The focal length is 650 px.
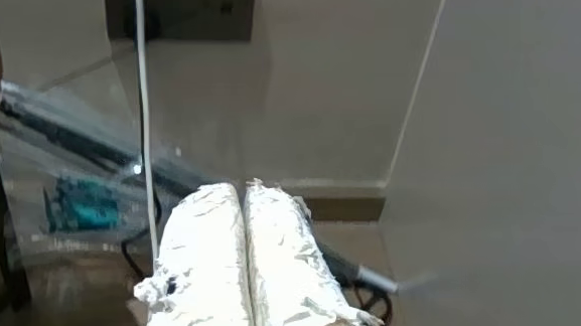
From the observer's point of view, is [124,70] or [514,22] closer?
[514,22]

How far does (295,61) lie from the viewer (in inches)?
32.15

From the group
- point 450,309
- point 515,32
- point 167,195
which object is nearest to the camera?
point 515,32

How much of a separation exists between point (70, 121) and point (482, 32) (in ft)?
1.627

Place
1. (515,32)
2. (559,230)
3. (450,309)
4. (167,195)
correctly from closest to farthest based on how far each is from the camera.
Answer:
(559,230) < (515,32) < (450,309) < (167,195)

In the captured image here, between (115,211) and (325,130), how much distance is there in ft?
0.998

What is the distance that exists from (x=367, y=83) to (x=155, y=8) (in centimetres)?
27.8

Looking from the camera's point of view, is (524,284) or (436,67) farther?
(436,67)

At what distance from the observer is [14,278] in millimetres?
809

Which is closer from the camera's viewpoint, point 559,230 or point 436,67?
point 559,230

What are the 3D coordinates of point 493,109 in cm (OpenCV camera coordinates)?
(18.9, -4.9, 66.3)

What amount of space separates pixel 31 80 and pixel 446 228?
53.8 cm

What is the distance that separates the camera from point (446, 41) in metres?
0.775

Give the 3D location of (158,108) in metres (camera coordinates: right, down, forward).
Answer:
(-0.176, -0.073, 0.854)

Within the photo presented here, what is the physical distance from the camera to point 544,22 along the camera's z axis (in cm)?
58.3

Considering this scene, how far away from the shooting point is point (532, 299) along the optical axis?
57.8cm

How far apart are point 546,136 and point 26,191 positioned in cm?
60.5

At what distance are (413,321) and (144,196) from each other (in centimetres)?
38.7

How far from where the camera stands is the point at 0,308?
812 millimetres

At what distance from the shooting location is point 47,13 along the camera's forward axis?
0.742 metres

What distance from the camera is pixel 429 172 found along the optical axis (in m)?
0.810

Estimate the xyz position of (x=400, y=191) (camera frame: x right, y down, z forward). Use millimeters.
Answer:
(144, 40, 906)

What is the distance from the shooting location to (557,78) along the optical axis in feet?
1.827
